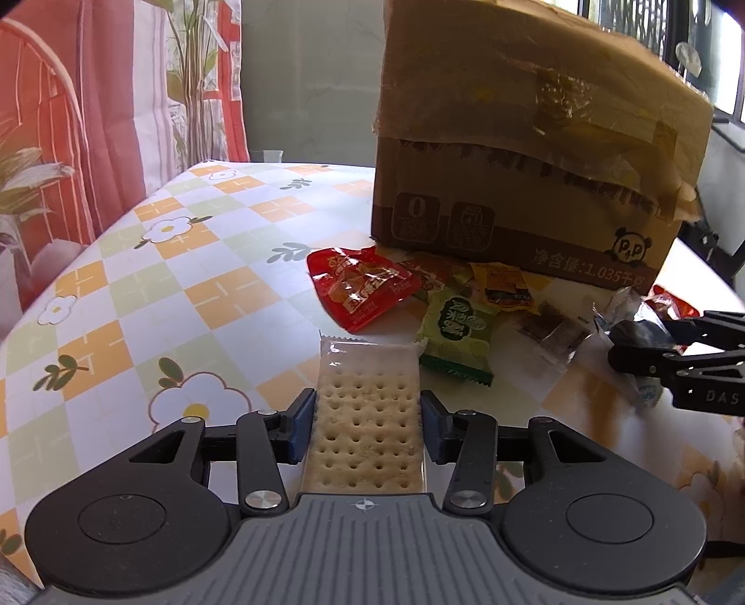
(1) If only the right half of the picture were blacked out, would the dark wafer packet near (554, 335) be mostly blacked out too?
Solution: Yes.
(2) If this photo were mirrored top-to-bottom, would the yellow packet near (503, 284) appear on the left or right of the red packet near (363, 289)?
Solution: Right.
